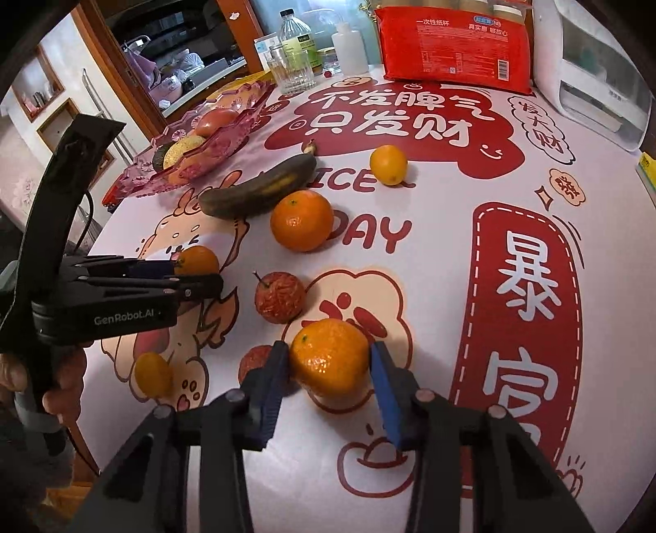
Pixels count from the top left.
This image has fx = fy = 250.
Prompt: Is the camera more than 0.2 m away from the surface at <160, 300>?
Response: Nope

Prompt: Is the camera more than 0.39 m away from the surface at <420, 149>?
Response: Nope

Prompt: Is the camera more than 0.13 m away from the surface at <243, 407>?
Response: Nope

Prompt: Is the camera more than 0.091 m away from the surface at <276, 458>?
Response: Yep

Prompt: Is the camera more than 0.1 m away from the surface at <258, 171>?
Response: Yep

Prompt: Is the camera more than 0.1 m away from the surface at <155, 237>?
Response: Yep

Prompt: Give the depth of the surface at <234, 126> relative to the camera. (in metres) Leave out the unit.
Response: 0.211

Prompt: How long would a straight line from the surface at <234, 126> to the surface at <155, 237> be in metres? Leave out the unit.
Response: 0.170

